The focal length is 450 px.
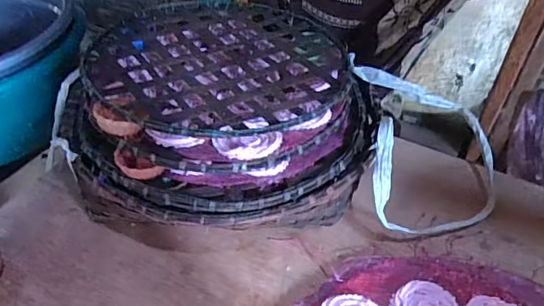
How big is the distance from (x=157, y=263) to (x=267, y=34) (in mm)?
375

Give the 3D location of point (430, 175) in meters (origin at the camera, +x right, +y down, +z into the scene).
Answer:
(0.240, 0.034, 0.675)

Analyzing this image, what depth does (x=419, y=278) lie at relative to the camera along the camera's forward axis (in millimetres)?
529

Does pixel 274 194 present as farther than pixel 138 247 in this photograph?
No

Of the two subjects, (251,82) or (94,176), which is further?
(251,82)

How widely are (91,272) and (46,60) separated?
37.2cm

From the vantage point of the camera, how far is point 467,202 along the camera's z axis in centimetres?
62.9

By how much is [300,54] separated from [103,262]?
0.391 m

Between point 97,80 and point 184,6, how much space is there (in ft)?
0.727

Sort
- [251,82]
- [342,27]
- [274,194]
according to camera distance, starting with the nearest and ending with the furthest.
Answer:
[274,194]
[251,82]
[342,27]

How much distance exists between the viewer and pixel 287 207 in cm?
52.1

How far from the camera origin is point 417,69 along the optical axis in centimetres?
79.4

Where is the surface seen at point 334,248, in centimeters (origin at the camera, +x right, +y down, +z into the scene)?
(8.2, 12.5, 57.6)

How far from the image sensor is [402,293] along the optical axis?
1.659ft

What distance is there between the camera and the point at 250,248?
22.58 inches

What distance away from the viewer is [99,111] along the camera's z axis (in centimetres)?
52.7

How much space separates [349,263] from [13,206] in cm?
46.1

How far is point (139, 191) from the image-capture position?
510 millimetres

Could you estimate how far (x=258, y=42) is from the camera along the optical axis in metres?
0.696

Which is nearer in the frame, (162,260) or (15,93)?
(162,260)

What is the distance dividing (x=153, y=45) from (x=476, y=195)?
20.50 inches

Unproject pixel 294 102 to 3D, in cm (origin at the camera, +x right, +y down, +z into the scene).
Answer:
(2.9, -6.5, 57.7)

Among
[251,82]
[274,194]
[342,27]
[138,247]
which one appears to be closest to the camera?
[274,194]
